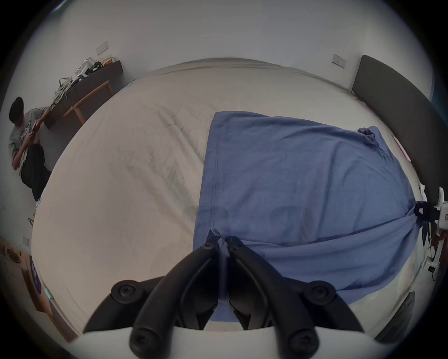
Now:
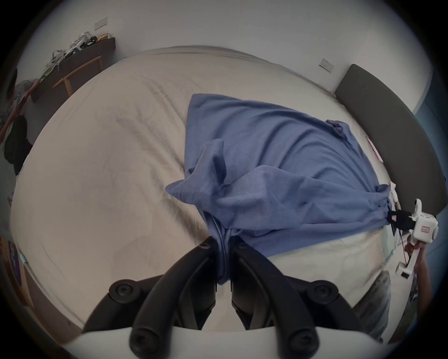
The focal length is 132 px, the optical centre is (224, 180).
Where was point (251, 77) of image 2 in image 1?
[270, 88]
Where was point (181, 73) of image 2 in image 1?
[192, 93]
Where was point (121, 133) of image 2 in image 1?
[130, 182]
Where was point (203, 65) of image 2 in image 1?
[214, 79]
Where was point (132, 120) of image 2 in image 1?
[141, 163]
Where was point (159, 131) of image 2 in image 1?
[173, 181]
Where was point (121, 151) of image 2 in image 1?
[132, 207]
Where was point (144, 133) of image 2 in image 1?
[156, 182]
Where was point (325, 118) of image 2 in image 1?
[355, 127]
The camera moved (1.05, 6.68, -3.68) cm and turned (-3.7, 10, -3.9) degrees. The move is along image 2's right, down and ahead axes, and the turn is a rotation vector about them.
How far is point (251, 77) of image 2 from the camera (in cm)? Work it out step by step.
Same point in image 1: (270, 88)
Lens distortion: too large to triangulate
Depth by eye ≈ 41.2 cm
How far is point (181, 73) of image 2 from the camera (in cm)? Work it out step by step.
Same point in image 1: (192, 93)
Lens distortion: too large to triangulate
Depth by eye ≈ 34.1 cm
